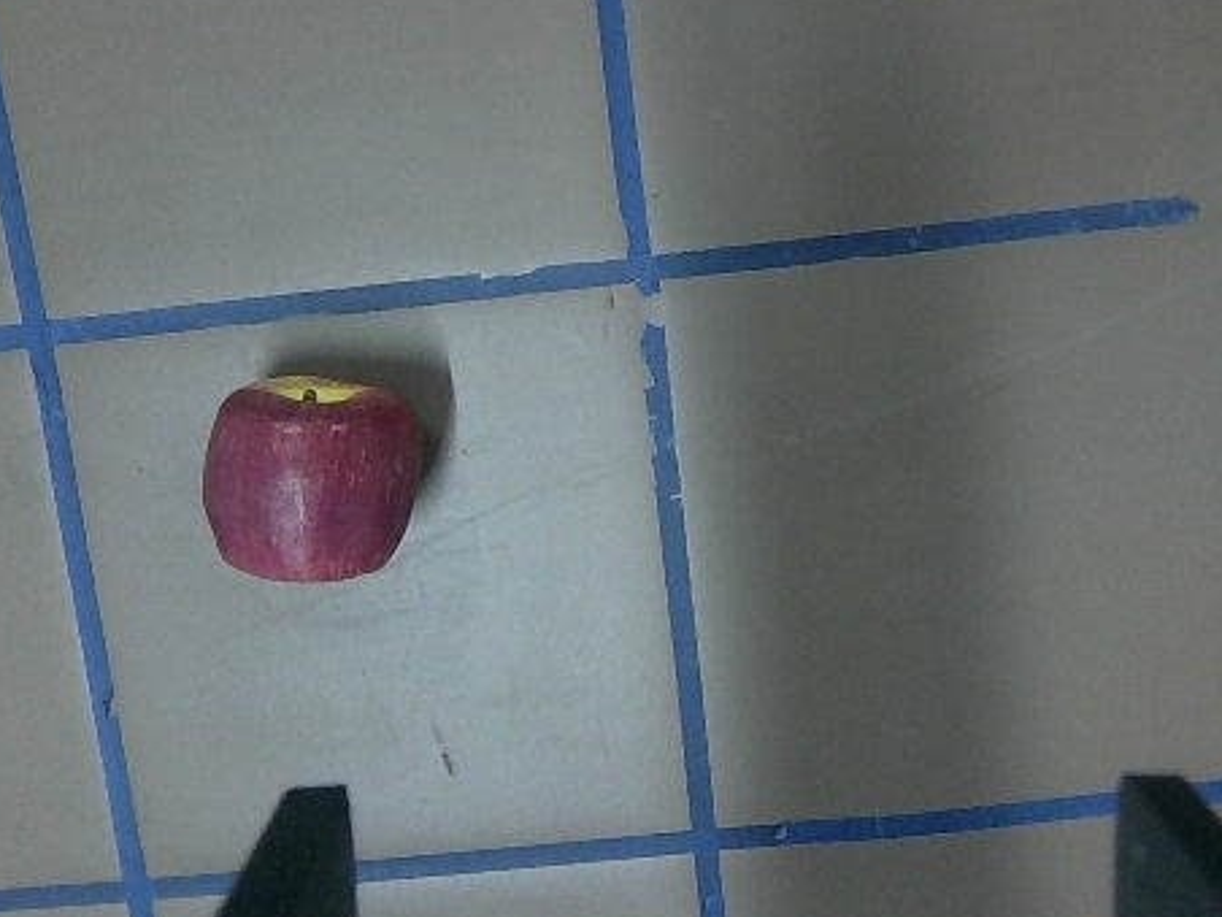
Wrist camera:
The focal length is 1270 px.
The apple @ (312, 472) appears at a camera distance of 449 millimetres.
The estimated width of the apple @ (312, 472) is 77 millimetres.
